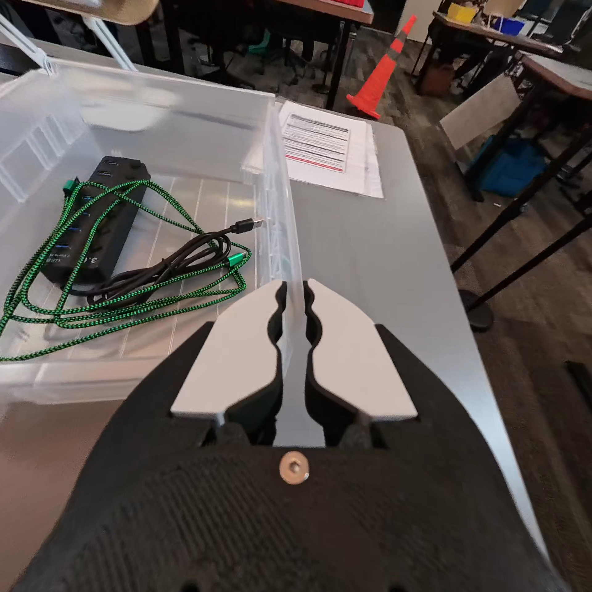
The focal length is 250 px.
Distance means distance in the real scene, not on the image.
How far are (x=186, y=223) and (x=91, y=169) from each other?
0.122m

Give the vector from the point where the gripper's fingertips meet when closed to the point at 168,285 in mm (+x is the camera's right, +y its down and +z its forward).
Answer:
(-114, -3, 77)

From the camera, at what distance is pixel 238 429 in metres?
0.060

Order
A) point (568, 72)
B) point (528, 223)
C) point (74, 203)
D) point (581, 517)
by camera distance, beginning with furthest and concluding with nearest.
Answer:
point (528, 223) → point (568, 72) → point (581, 517) → point (74, 203)

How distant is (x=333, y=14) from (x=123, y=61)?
1307mm

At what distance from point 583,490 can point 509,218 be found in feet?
3.301

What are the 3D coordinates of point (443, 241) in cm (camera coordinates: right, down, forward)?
(93.6, -34.6, 157.9)

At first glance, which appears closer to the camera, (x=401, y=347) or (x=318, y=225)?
(x=401, y=347)

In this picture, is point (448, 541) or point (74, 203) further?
point (74, 203)

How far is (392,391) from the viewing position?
0.233 ft

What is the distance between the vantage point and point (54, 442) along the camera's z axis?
156mm

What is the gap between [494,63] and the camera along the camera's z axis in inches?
123.17

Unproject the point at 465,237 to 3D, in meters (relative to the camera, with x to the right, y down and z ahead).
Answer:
(1.118, -0.386, 1.642)

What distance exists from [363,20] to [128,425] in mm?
1751

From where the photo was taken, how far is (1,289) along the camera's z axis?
183 millimetres

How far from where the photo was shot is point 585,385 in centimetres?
109.5

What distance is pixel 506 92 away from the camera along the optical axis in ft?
5.740

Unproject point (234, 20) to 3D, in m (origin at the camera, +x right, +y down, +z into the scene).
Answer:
(-0.394, -1.766, 1.591)

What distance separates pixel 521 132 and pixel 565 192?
1011 millimetres

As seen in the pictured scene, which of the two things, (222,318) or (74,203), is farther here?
(74,203)

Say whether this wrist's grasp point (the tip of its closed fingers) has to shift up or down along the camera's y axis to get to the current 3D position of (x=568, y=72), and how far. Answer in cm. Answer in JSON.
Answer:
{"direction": "up", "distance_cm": 131.0}

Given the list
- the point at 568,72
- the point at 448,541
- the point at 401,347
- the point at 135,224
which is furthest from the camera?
the point at 568,72

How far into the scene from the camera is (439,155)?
2314 millimetres

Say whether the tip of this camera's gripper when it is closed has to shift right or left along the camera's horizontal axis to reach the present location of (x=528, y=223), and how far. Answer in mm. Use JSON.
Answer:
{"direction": "right", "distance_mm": 1751}

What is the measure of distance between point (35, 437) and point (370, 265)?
0.313m

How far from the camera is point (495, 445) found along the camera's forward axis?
199mm

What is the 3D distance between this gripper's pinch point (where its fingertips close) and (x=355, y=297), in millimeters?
132
